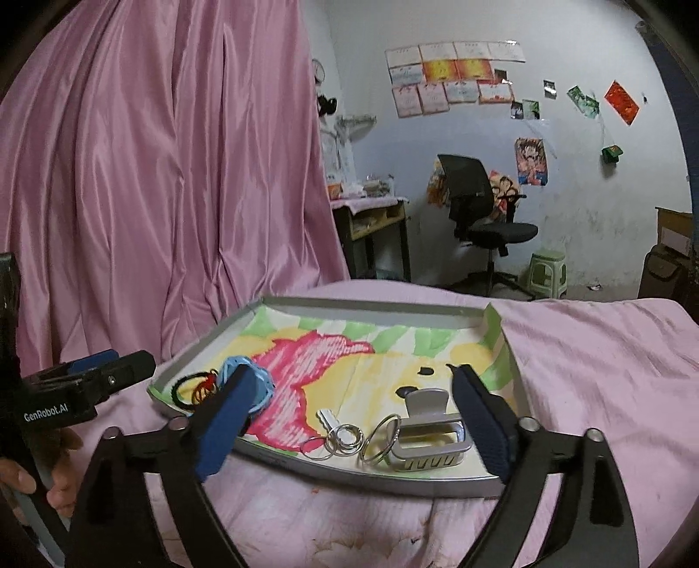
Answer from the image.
Camera-wise, the point at (413, 519) or the shallow grey cardboard tray at (371, 304), which is closer? Don't guess: give "can't see it" if it isn't shown.
point at (413, 519)

I'm checking: the point at (450, 94) further than 100cm from the camera? (Y/N)
Y

